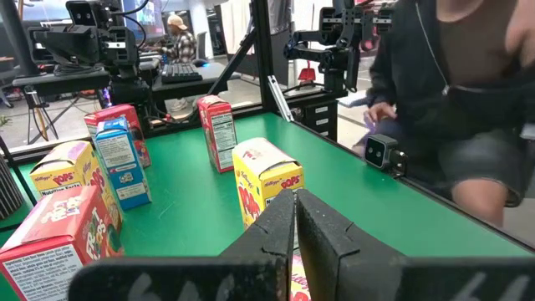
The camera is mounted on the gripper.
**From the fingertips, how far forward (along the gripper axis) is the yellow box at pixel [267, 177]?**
100 mm

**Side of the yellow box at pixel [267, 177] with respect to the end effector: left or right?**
left

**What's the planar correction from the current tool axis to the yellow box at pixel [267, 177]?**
left by 13 mm, down by 37 mm

